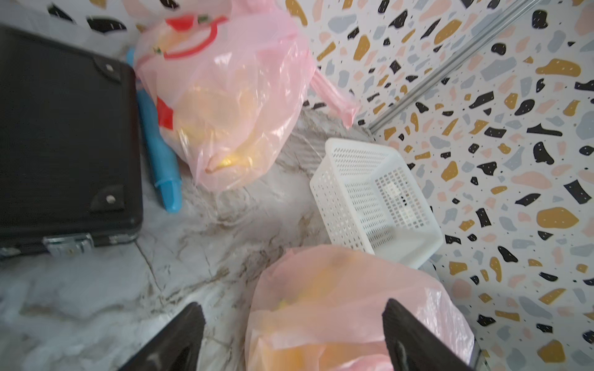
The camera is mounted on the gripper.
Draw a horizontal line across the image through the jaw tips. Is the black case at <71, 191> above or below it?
above

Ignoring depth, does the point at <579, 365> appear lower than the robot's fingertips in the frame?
yes

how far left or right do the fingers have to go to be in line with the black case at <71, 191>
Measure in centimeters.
left by 19.1

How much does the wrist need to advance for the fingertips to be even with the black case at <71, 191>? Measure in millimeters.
98

